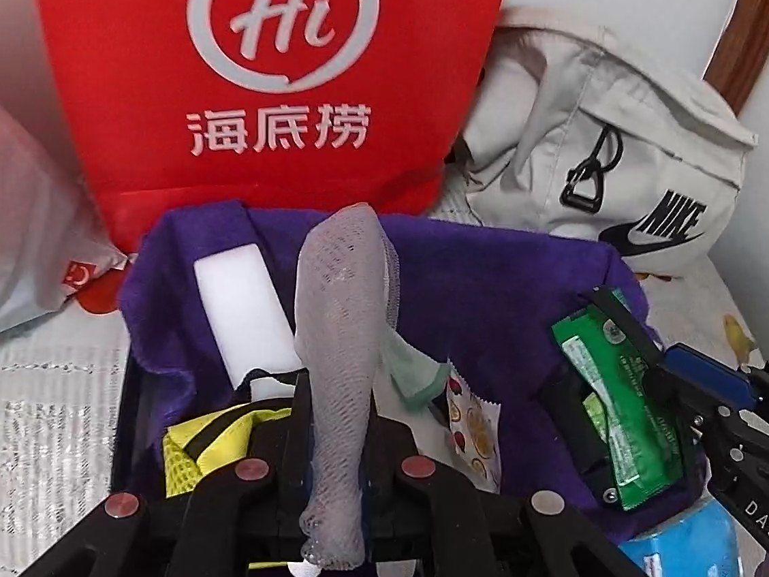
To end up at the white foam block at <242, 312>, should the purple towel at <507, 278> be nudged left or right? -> Left.
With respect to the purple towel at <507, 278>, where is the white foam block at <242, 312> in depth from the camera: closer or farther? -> Closer.
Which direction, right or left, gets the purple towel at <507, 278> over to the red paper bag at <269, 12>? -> Left.
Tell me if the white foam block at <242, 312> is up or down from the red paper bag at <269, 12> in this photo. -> Down.
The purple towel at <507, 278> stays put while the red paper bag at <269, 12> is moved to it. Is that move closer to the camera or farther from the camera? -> Farther.
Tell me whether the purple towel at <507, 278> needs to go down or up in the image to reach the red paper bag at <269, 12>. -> Up.
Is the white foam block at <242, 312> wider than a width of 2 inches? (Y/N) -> N.
